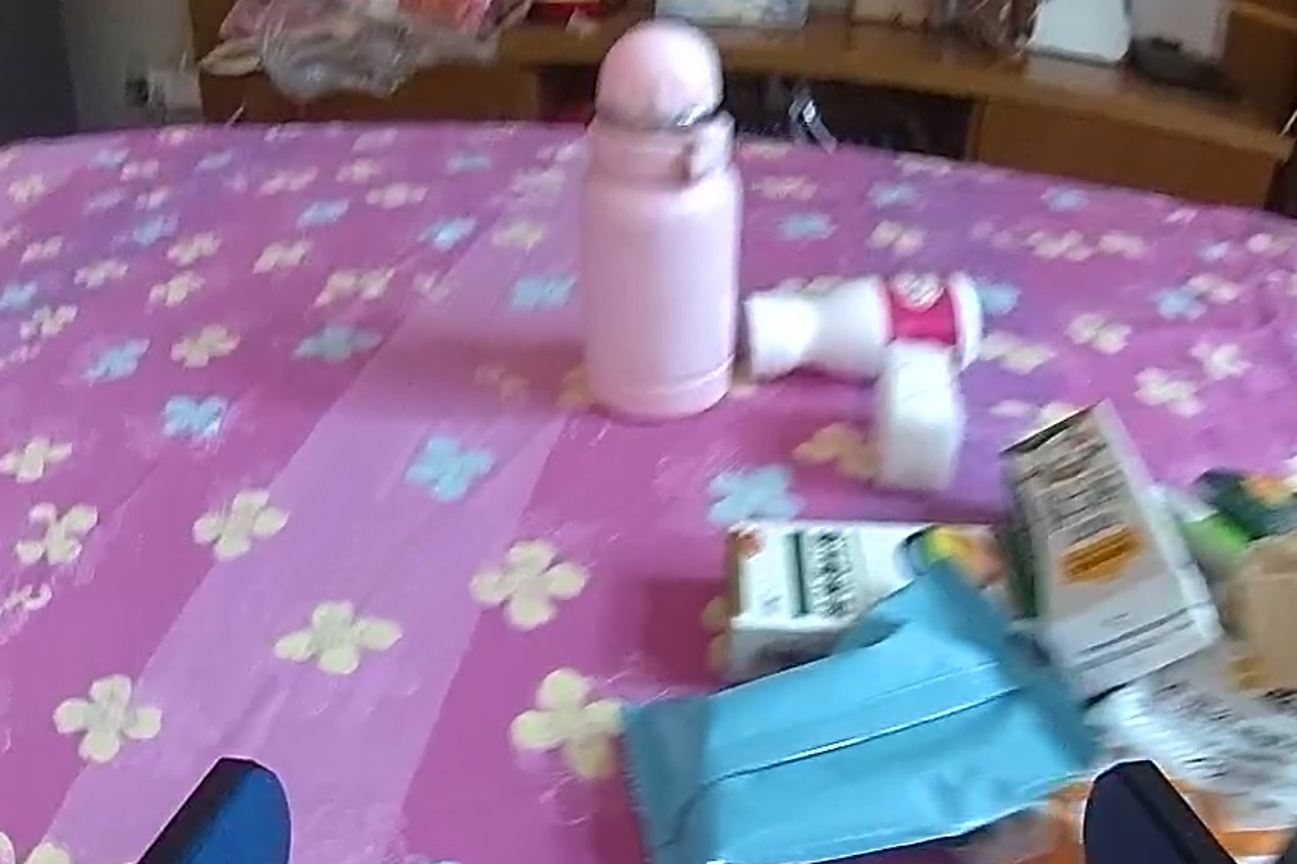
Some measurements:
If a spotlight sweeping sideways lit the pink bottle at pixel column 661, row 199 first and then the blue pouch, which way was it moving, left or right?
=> Right.
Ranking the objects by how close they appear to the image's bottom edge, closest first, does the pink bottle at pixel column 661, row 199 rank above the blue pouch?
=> No.
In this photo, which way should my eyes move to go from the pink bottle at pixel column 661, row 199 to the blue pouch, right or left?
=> Right.
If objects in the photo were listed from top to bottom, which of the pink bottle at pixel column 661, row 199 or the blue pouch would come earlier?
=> The pink bottle.
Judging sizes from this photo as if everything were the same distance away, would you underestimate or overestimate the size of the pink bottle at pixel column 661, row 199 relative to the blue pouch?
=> Underestimate.
